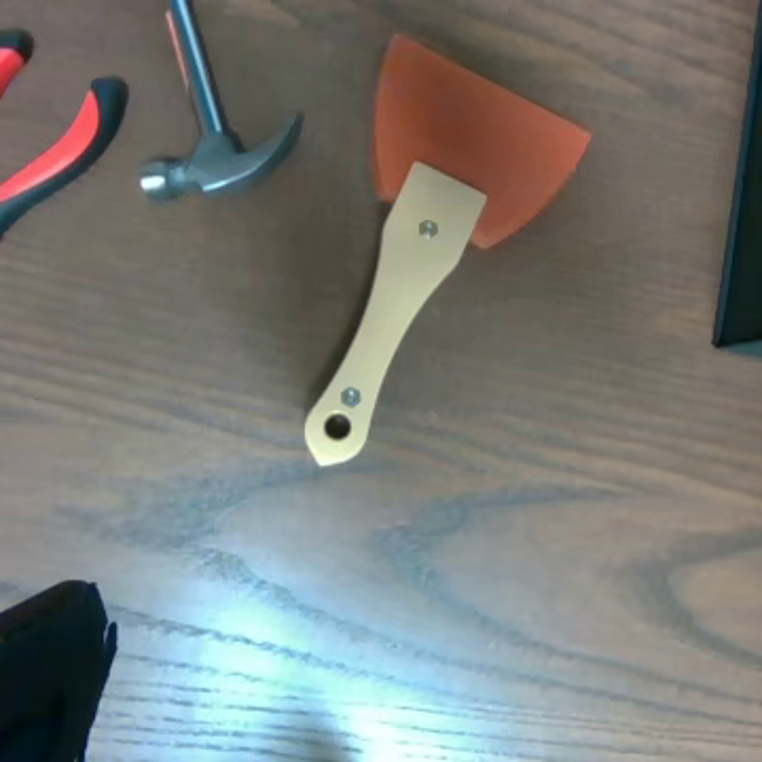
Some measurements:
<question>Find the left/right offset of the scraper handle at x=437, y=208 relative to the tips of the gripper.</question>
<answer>left: 3 millimetres</answer>
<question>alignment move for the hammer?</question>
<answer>left: 90 millimetres, up: 28 millimetres</answer>
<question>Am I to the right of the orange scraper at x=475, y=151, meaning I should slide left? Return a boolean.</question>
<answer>false</answer>
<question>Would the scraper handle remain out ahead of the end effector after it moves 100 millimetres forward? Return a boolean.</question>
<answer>true</answer>
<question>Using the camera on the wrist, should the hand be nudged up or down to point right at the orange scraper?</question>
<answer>up</answer>
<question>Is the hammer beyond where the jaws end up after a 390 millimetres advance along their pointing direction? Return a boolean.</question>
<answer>false</answer>
